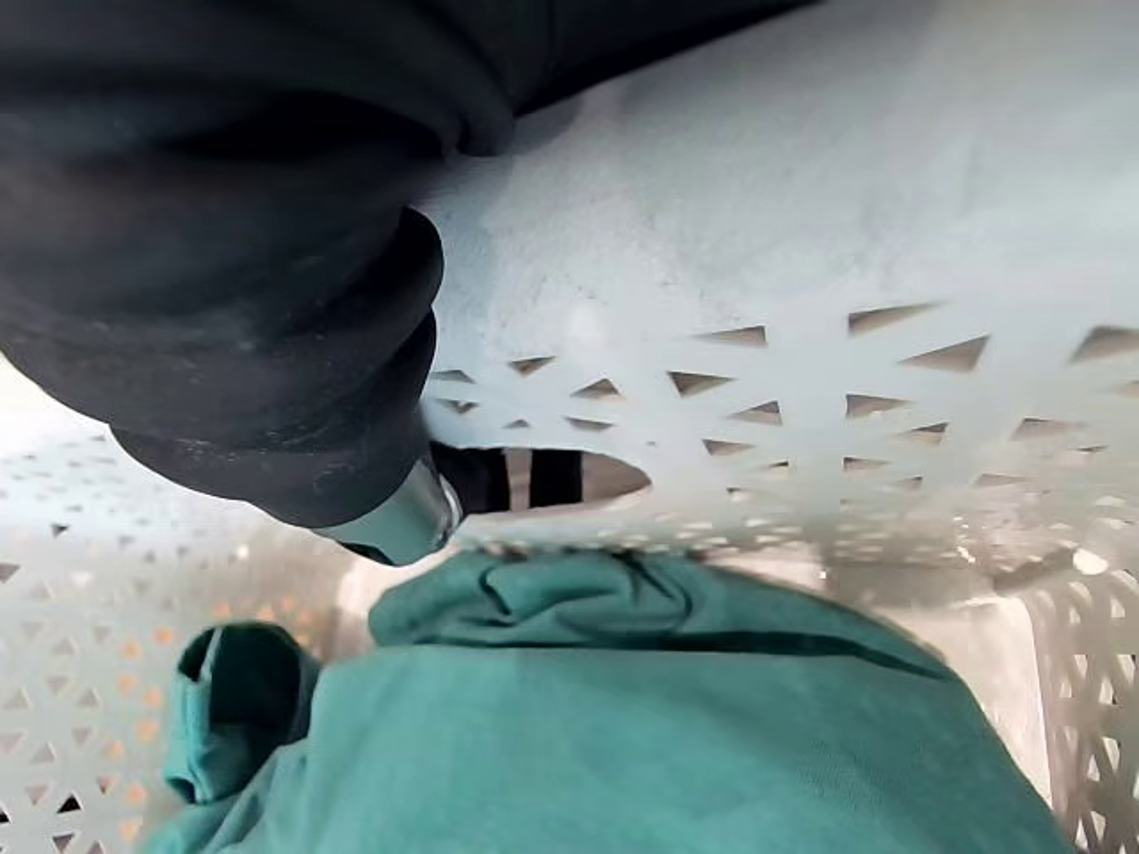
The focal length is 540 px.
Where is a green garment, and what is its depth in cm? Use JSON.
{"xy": [623, 748], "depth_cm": 12.4}
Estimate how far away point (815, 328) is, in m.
0.071
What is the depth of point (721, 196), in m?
0.060
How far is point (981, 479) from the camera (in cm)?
10.3
